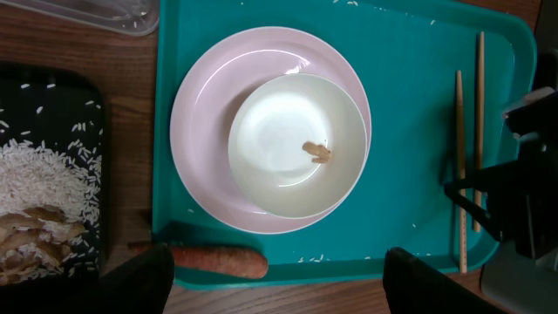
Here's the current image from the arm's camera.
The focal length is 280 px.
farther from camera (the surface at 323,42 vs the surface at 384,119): the surface at 384,119
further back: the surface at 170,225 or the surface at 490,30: the surface at 490,30
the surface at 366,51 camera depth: 28.9cm
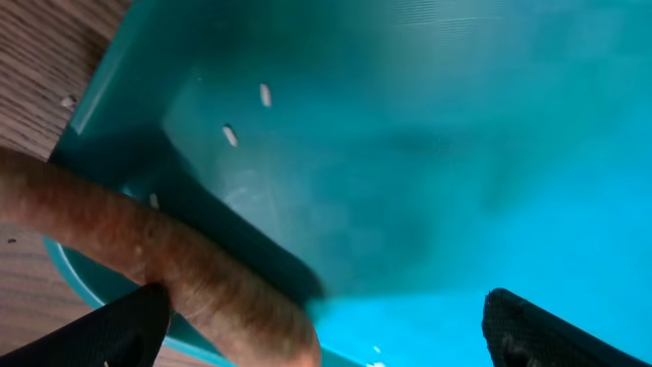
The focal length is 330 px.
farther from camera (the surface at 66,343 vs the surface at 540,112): the surface at 540,112
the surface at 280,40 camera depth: 8.6cm
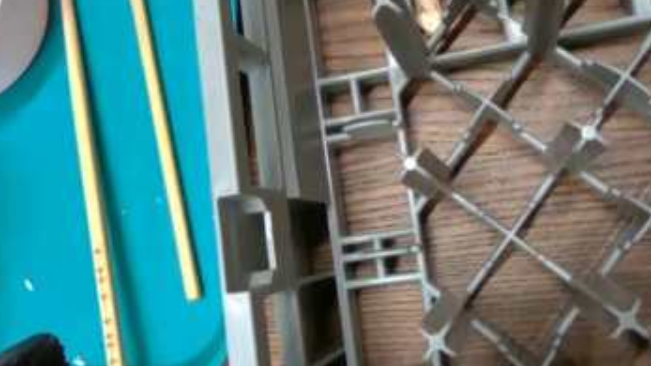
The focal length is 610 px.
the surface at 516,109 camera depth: 26.5cm
